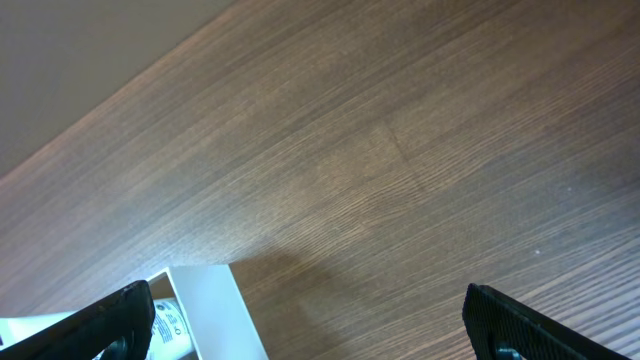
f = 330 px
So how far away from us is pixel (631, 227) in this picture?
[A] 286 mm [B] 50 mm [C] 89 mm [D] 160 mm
[A]
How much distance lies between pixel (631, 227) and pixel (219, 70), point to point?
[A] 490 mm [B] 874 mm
[A]
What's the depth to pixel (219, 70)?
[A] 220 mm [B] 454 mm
[B]
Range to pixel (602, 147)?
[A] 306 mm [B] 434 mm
[A]
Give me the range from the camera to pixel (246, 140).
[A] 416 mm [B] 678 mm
[A]
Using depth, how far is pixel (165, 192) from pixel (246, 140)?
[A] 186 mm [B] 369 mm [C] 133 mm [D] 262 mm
[C]
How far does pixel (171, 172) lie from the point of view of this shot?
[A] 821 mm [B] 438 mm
[B]
